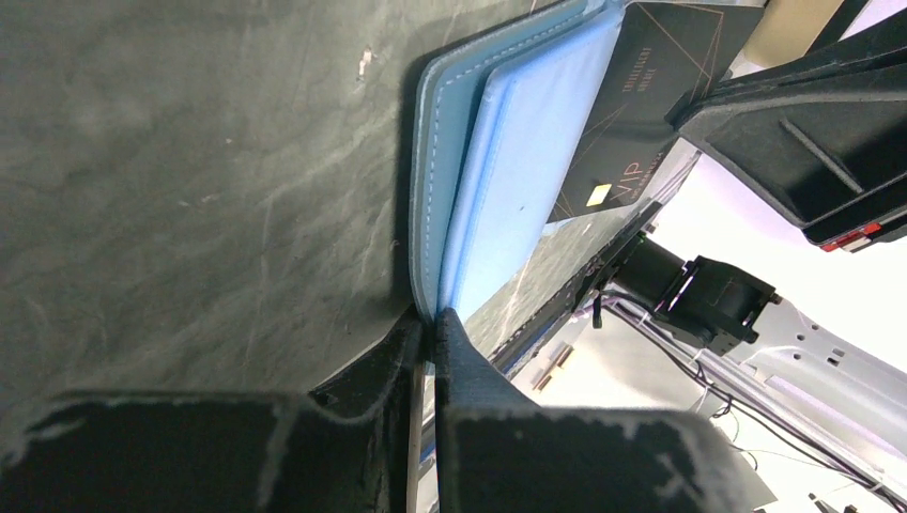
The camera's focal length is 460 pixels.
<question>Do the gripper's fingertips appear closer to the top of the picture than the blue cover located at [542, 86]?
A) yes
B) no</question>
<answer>B</answer>
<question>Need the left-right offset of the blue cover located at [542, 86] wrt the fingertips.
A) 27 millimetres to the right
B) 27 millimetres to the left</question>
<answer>A</answer>
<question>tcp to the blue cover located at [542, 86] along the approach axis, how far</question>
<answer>18 millimetres</answer>
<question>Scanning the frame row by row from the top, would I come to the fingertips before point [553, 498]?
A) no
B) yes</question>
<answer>B</answer>
